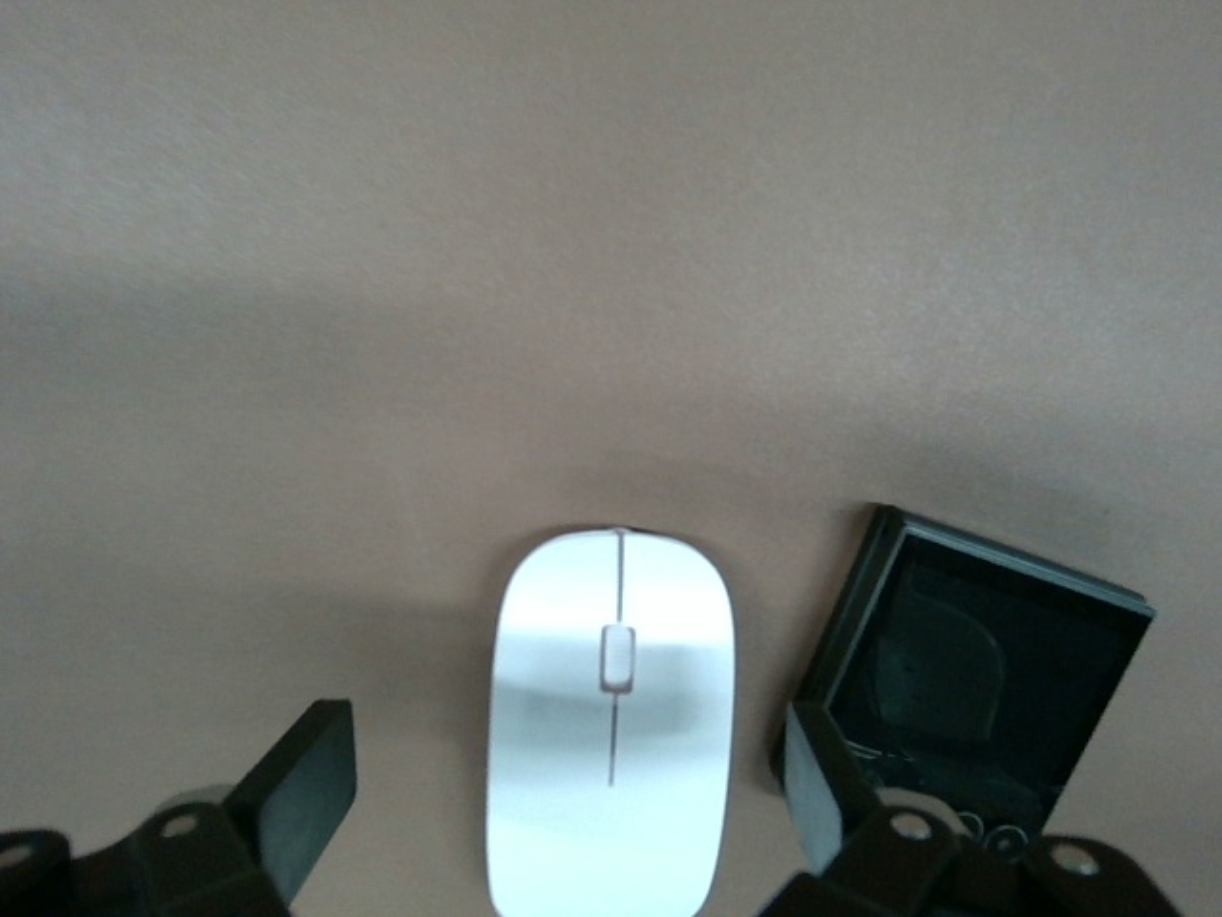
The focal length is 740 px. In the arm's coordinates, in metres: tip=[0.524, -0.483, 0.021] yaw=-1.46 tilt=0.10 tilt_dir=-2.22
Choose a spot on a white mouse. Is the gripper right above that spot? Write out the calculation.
White mouse: pixel (611, 717)
Going straight down, the gripper lands at: (570, 744)
Offset right in the picture ≈ 0.010 m
Offset up in the picture ≈ 0.006 m
Picture right, in the arm's axes = (cos(yaw), sin(yaw)) = (cos(-1.46), sin(-1.46)) = (0.111, -0.994)
Picture up, in the arm's axes = (-sin(yaw), cos(yaw)) = (0.994, 0.111)
Move = offset right × picture right + offset up × picture up = 0.010 × (0.111, -0.994) + 0.006 × (0.994, 0.111) = (0.007, -0.009) m
Goal = tip + move = (0.524, -0.483) + (0.007, -0.009) = (0.531, -0.492) m
Distance to move = √(0.007² + (-0.009)²) = 0.011 m
Lined up (within 0.02 m)? 0.011 < 0.02, so yes
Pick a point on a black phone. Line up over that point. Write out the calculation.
Black phone: pixel (974, 669)
Going straight down, the gripper lands at: (570, 744)
Offset right in the picture ≈ 0.099 m
Offset up in the picture ≈ 0.007 m
Picture right, in the arm's axes = (cos(yaw), sin(yaw)) = (cos(-1.46), sin(-1.46)) = (0.111, -0.994)
Picture up, in the arm's axes = (-sin(yaw), cos(yaw)) = (0.994, 0.111)
Move = offset right × picture right + offset up × picture up = 0.099 × (0.111, -0.994) + 0.007 × (0.994, 0.111) = (0.018, -0.098) m
Goal = tip + move = (0.524, -0.483) + (0.018, -0.098) = (0.542, -0.581) m
Distance to move = √(0.018² + (-0.098)²) = 0.100 m
Already lined up (within 0.02 m)? 0.100 ≥ 0.02, so no
